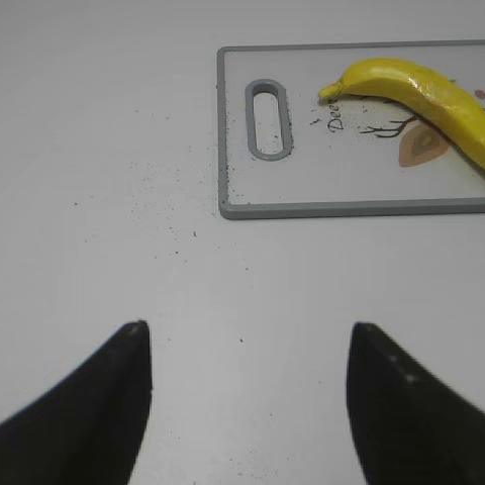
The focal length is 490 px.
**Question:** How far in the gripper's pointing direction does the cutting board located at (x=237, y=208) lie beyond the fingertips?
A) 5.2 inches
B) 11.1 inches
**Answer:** B) 11.1 inches

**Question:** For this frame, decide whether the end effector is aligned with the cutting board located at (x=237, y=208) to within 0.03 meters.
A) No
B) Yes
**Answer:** A) No

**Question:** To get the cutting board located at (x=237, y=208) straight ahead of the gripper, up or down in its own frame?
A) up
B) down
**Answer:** B) down

